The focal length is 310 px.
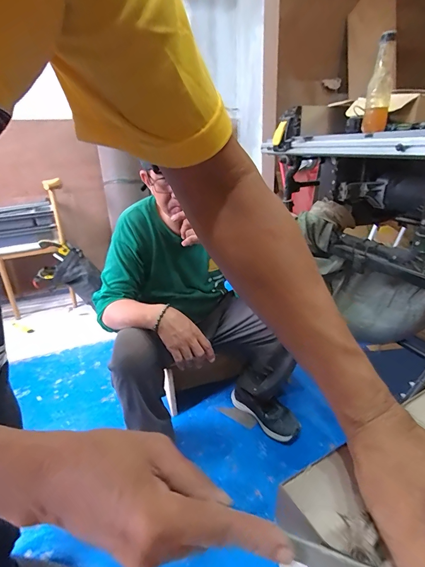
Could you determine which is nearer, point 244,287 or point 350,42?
point 244,287

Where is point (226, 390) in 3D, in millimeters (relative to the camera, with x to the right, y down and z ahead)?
(52, 403, 1176)

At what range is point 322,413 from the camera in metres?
1.081

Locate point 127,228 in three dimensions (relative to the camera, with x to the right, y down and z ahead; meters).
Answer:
(-0.228, -0.146, 0.837)

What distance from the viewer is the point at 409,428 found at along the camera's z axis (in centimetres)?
20.9

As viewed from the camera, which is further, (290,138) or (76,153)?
(76,153)

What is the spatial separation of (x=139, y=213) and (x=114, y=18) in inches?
27.35

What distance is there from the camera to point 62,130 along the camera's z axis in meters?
2.061

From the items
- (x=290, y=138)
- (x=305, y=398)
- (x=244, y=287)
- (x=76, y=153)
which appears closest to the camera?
(x=244, y=287)

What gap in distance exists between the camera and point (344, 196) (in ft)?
2.934

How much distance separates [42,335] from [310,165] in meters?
1.975

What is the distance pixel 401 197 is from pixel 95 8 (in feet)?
3.019

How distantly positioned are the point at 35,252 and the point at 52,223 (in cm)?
22.8

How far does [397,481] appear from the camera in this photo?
18.6 cm

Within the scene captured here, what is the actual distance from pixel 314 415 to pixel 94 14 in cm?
117.4

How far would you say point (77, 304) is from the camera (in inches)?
76.24

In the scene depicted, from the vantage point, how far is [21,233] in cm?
171.9

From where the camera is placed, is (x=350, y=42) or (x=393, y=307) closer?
(x=393, y=307)

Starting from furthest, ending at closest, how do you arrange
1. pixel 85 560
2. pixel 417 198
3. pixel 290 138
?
pixel 290 138 → pixel 417 198 → pixel 85 560

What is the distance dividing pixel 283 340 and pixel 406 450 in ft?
0.355

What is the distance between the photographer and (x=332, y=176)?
2.921 ft

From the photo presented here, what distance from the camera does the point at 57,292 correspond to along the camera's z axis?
1.939m

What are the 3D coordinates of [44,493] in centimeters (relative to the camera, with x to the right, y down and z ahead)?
(-10.6, 13.3, 19.8)
